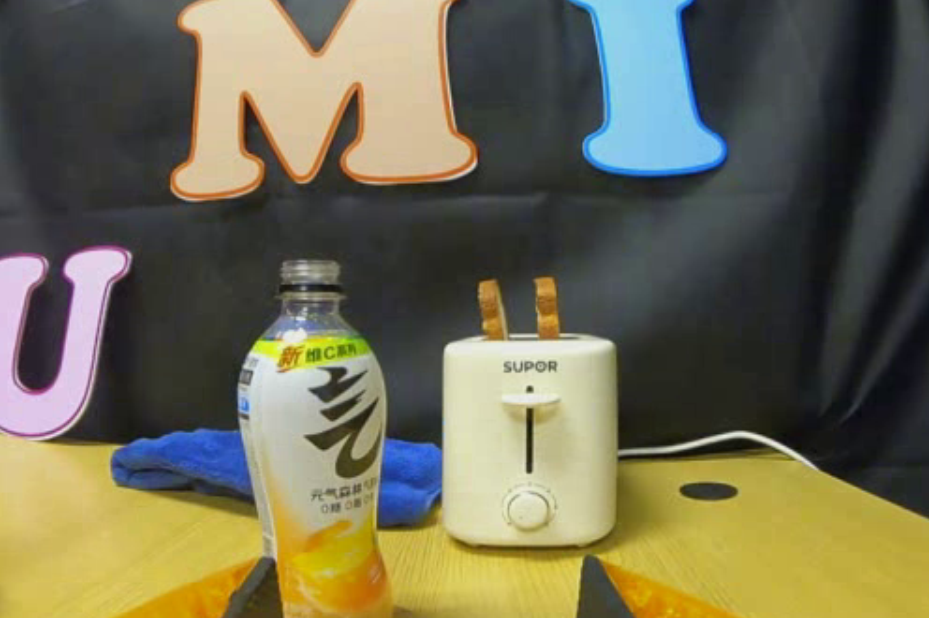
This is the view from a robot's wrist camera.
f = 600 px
Identify the bottle and give its position relative to the camera as x, y, z in inches, using the axes x right, y down, z forward. (-2.0, 1.2, 9.2)
xyz of the white toaster relative to the camera, in inches, axes x right, y down, z forward. (2.3, 2.3, 15.8)
